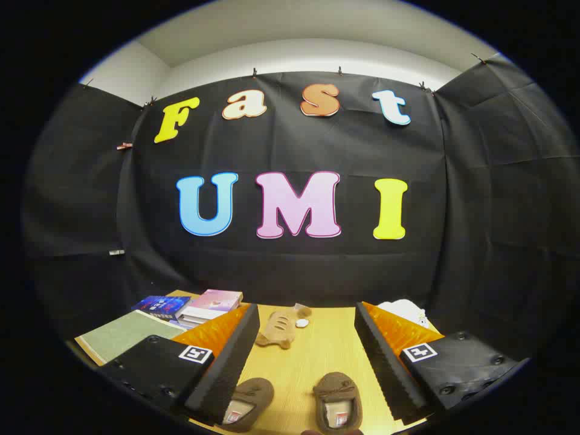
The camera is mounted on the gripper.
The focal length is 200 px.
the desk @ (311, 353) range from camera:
42.1 cm.
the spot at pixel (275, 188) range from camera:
83.5 cm.
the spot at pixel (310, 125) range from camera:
82.3 cm.
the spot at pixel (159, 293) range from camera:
93.1 cm.
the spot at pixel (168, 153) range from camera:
88.6 cm.
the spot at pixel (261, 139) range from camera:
84.1 cm.
